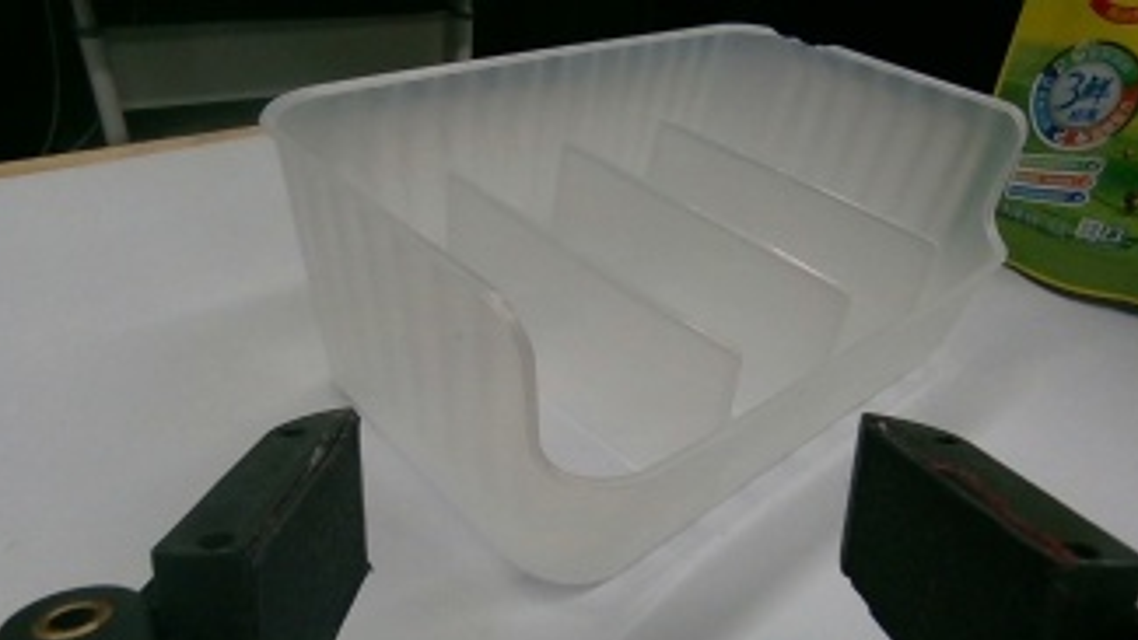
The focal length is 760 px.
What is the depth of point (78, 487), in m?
0.221
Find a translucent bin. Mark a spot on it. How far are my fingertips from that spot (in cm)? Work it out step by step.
Where the fingertips would meet: at (597, 470), depth ≈ 11.4 cm
Translucent bin: at (649, 236), depth ≈ 27.6 cm
Ahead = object depth - fingertip depth = 27.6 - 11.4 = 16.2 cm
Right of the fingertips ≈ 3.3 cm
Down from the fingertips ≈ -7.5 cm
Distance = √(ahead² + right² + down²) = √(16.2² + 3.3² + (-7.5)²) = 18.2 cm
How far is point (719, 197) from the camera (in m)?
0.304
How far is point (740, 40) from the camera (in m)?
0.326
